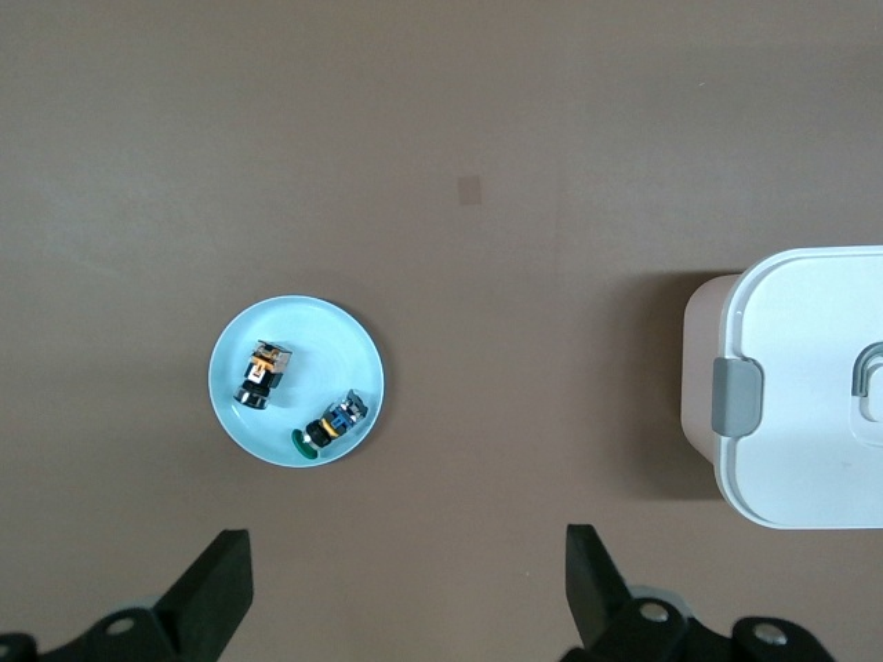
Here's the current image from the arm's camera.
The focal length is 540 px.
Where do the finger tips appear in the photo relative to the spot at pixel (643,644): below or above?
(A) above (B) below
A
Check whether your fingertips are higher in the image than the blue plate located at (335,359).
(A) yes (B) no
B
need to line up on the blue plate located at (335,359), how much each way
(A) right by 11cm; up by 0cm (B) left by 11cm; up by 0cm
B
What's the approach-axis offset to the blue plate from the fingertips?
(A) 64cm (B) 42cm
B
